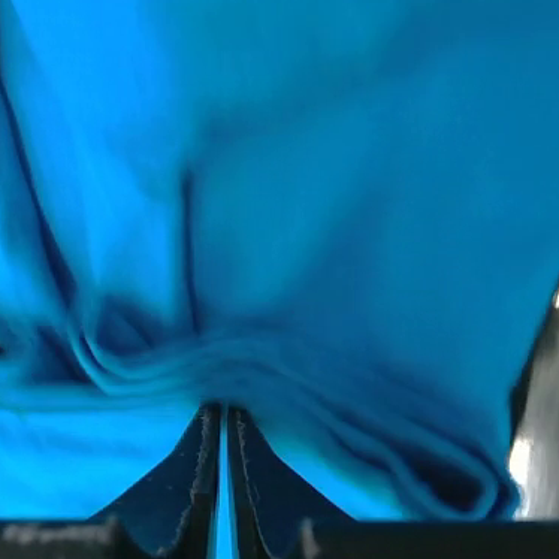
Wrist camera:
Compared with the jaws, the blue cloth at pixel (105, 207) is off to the left.
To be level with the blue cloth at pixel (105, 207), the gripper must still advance 2.2 cm.
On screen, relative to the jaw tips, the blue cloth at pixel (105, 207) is higher.
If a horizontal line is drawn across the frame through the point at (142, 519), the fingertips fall above it.
